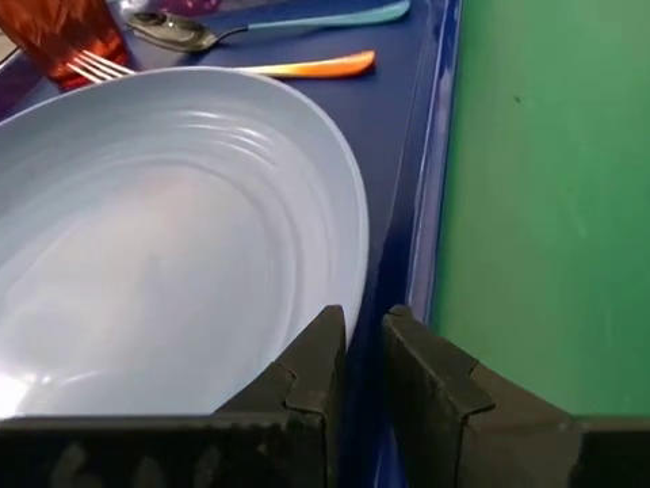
> As seen in the photo, which lies farther from the camera: the point at <56, 343> or the point at <406, 61>?
the point at <406, 61>
> Can you tell me whether the point at <442, 313> or the point at <549, 185> is closer to the camera?
the point at <442, 313>
> Give me the depth of the point at <52, 206>.
about 0.247 m
> Which is nearest the camera out of the point at <524, 193> and the point at <633, 316>?
the point at <633, 316>
